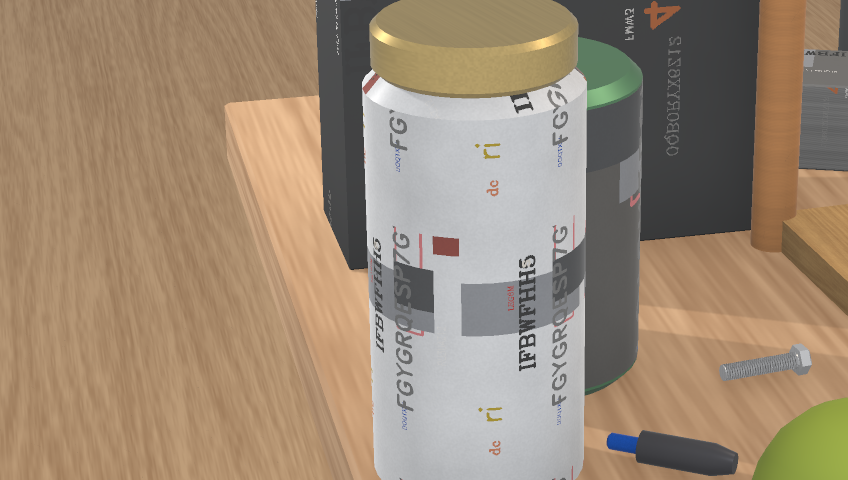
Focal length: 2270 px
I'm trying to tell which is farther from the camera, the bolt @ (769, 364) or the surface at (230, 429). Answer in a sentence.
Of the bolt @ (769, 364) and the surface at (230, 429), the camera is farther from the surface at (230, 429).
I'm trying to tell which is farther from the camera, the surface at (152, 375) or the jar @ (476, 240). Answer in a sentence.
Of the surface at (152, 375) and the jar @ (476, 240), the camera is farther from the surface at (152, 375).
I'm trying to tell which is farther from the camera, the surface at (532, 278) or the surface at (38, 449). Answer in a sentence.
Of the surface at (532, 278) and the surface at (38, 449), the camera is farther from the surface at (38, 449).
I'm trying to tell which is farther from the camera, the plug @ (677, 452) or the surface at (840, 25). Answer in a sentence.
Of the plug @ (677, 452) and the surface at (840, 25), the camera is farther from the surface at (840, 25).
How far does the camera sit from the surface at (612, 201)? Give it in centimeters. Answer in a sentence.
Seen from the camera, the surface at (612, 201) lies at a depth of 75.0 cm.
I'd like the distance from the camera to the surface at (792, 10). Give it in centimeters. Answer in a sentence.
From the lens, the surface at (792, 10) is about 84.8 cm away.
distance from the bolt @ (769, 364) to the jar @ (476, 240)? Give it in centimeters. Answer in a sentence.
A straight line from the bolt @ (769, 364) to the jar @ (476, 240) would be 16.7 cm long.
